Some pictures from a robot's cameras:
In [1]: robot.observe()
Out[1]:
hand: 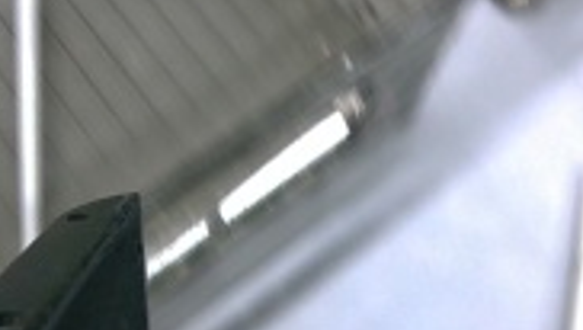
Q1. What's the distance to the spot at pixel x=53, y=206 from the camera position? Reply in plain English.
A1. Depth: 20.5 centimetres.

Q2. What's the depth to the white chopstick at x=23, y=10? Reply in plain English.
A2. The depth is 22.6 centimetres.

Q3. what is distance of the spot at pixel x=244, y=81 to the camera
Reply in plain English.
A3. Somewhere near 21.9 centimetres.

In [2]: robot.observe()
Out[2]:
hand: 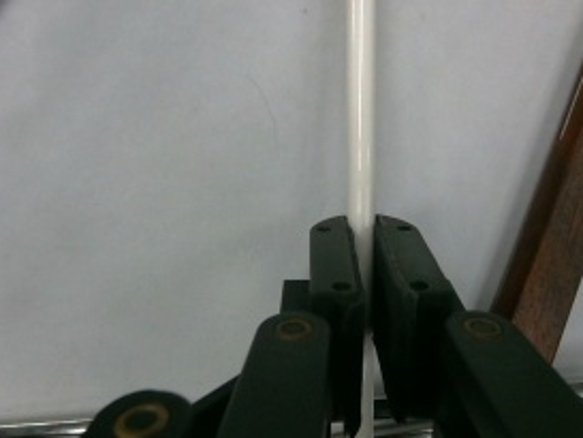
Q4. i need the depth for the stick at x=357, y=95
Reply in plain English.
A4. 11.3 centimetres.

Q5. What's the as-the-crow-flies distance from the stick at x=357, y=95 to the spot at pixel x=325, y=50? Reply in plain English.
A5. ~1.4 centimetres

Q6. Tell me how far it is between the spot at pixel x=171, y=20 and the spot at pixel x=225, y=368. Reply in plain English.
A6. ~8.8 centimetres

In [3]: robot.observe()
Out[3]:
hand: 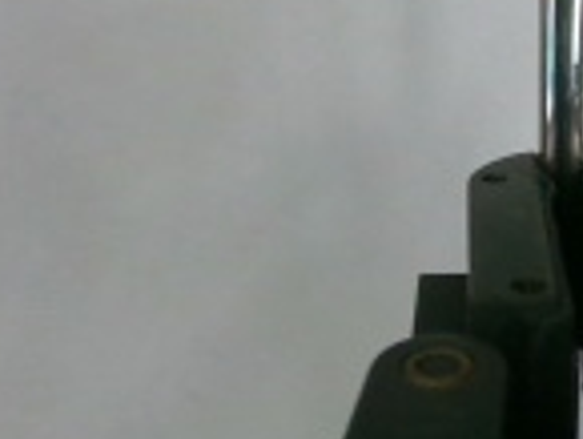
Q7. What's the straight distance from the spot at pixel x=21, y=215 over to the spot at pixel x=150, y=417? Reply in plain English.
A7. About 4.0 centimetres.

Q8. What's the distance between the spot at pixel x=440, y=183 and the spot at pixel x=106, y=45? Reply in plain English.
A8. That's roughly 6.1 centimetres.

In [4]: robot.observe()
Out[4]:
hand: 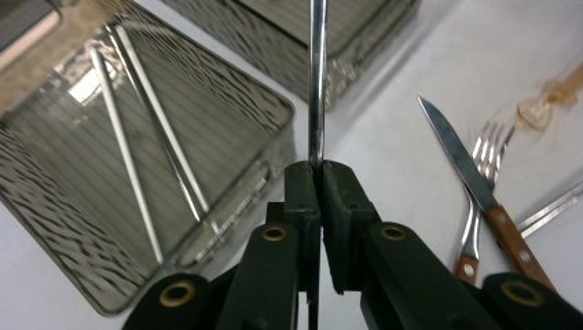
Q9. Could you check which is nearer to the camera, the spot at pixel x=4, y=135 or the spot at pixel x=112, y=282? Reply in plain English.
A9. The spot at pixel x=112, y=282, by the look of it.

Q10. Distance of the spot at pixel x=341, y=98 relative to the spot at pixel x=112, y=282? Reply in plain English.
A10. 22.0 centimetres

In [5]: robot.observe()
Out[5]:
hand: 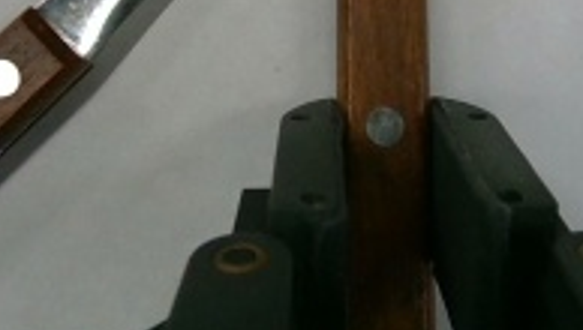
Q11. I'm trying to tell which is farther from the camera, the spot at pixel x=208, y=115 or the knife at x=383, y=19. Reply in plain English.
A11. It would be the spot at pixel x=208, y=115.

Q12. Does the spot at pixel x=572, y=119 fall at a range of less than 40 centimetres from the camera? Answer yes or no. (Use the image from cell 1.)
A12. yes

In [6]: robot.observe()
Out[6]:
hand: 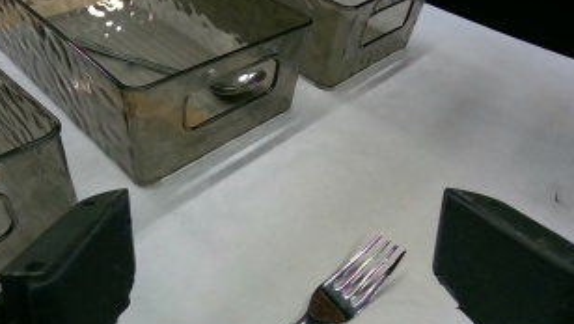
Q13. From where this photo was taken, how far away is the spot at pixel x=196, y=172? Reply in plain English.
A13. Close to 27.3 centimetres.

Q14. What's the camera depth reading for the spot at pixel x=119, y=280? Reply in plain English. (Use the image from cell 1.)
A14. About 9.0 centimetres from the camera.

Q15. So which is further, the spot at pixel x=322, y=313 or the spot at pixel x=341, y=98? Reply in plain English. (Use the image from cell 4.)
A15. Farther: the spot at pixel x=341, y=98

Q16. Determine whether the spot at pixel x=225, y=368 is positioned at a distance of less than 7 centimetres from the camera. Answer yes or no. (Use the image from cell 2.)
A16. no

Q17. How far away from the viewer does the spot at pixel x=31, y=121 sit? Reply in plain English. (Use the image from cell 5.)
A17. About 10.8 centimetres.

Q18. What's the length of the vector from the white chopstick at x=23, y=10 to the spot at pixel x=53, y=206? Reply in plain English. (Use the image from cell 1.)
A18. Just about 6.7 centimetres.

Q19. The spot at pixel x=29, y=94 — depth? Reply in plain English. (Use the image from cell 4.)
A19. Depth: 29.4 centimetres.

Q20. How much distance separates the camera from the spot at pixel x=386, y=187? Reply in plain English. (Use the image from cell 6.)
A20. Its depth is about 29.4 centimetres.

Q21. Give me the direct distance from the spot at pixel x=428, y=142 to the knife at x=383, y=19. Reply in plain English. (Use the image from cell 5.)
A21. 1.8 centimetres

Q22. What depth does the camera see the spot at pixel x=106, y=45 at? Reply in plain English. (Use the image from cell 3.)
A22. Roughly 15.5 centimetres from the viewpoint.

